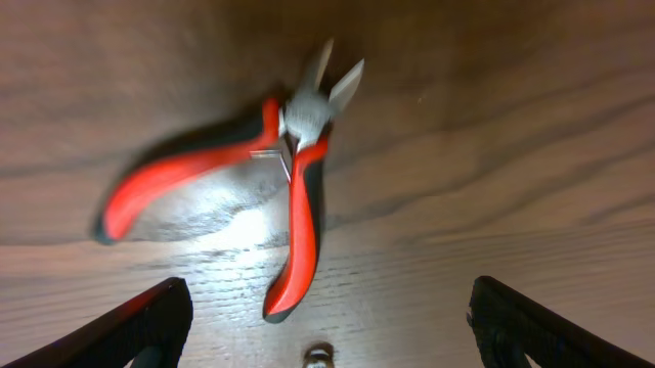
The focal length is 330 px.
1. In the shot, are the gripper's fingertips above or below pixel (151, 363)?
above
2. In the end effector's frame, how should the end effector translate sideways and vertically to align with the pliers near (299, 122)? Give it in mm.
left: 9 mm, up: 43 mm
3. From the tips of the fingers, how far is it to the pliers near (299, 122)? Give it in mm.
59 mm
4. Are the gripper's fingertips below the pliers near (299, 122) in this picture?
yes
